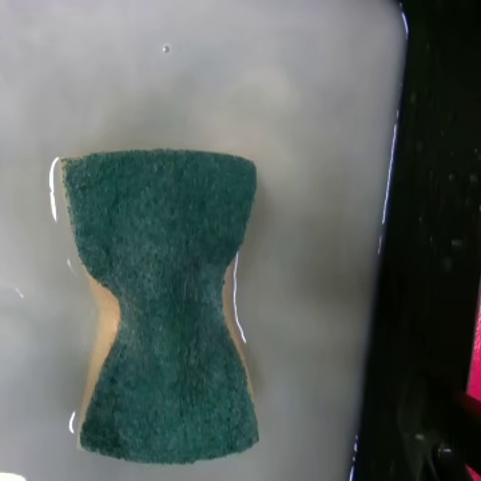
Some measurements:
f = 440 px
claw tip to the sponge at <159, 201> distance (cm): 5.0
